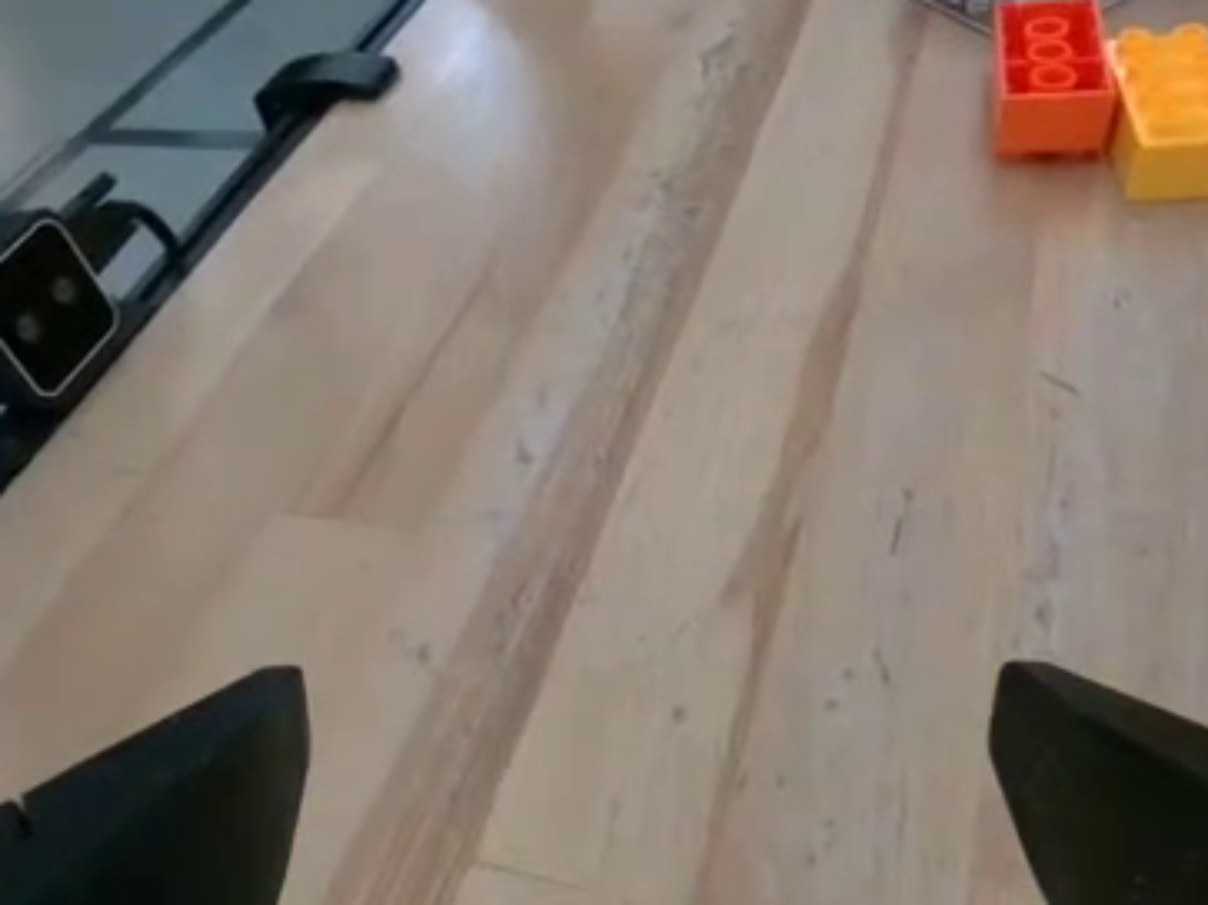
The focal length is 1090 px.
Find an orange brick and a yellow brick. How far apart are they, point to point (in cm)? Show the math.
Orange brick: at (1053, 88), depth ≈ 32.7 cm
Yellow brick: at (1186, 151), depth ≈ 30.6 cm
Gap in the image plane ≈ 3.9 cm
Depth gap = 32.7 − 30.6 = 2.1 cm
Distance = √(gap in the image plane² + depth gap²) = √(3.9² + 2.1²) = 4.4 cm
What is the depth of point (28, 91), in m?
2.526
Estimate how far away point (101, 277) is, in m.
0.380
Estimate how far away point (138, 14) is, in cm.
272.2
